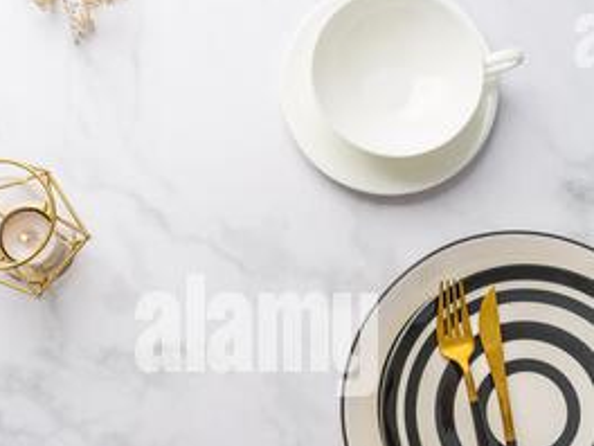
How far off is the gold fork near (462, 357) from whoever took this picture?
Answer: Roughly 114.7 cm
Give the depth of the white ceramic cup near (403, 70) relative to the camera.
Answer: Roughly 116.1 cm
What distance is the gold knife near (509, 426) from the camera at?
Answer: Roughly 113.7 cm
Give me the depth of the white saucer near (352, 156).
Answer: Roughly 116.3 cm
